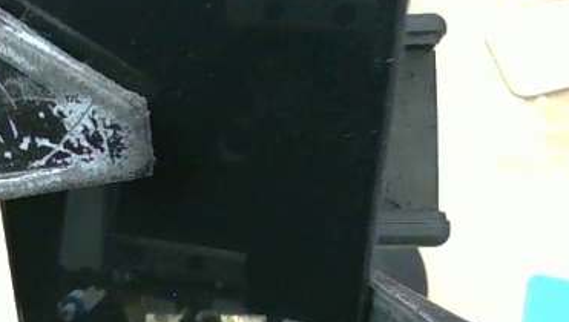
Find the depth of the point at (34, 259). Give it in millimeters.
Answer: Close to 121 mm.
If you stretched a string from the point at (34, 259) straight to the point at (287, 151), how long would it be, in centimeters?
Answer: Close to 5.2 cm.
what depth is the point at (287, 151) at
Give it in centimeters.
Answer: It's roughly 11.6 cm from the lens.
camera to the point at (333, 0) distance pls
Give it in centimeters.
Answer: Depth: 10.7 cm.
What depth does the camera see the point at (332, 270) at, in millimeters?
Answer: It's roughly 126 mm from the lens.
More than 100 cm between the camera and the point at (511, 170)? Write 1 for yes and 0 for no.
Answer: 0
